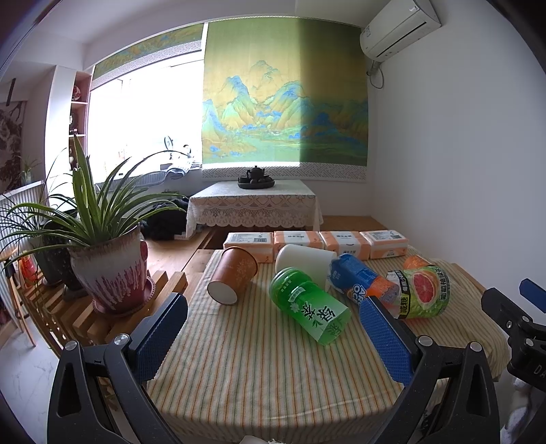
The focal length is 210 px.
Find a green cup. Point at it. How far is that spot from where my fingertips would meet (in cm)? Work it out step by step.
Where the fingertips would meet: at (274, 287), depth ~ 13.1 cm
Green cup: at (309, 305), depth ~ 25.8 cm
Ahead = object depth - fingertip depth = 25.8 - 13.1 = 12.7 cm
Right of the fingertips ~ 4.5 cm
Down from the fingertips ~ 5.9 cm
Distance = sqrt(ahead**2 + right**2 + down**2) = sqrt(12.7**2 + 4.5**2 + 5.9**2) = 14.7 cm
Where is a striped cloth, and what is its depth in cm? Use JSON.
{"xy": [259, 369], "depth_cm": 21.9}
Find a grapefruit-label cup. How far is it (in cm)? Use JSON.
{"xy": [422, 293], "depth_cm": 24.3}
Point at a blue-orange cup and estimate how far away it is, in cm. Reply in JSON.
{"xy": [362, 281], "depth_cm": 30.0}
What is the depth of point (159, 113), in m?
2.15
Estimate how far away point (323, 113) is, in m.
1.57
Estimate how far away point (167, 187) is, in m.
1.79
